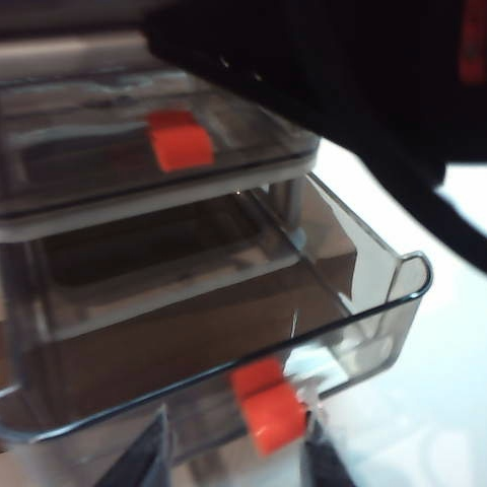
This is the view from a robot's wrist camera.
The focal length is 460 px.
Distance of the orange-red handle located at column 269, row 407 from the lens, in cm? A rough figure will do.
Answer: The orange-red handle located at column 269, row 407 sits about 13 cm away.
gripper axis vs the orange-red handle located at column 269, row 407: inside 3.8 cm? (Y/N)
Answer: Y.
